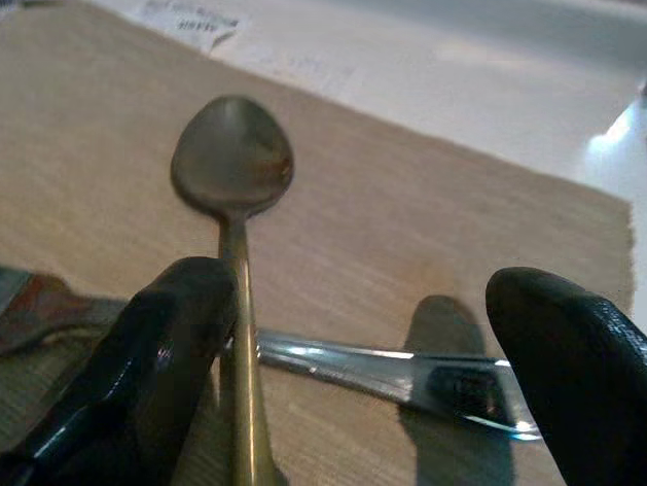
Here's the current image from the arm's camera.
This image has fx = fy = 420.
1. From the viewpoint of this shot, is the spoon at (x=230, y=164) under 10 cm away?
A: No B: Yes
A
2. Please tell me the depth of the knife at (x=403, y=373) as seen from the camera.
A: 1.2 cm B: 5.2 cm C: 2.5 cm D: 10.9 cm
D
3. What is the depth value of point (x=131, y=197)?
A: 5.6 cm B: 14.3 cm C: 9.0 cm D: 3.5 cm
B
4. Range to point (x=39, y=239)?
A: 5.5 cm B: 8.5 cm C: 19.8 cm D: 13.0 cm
D
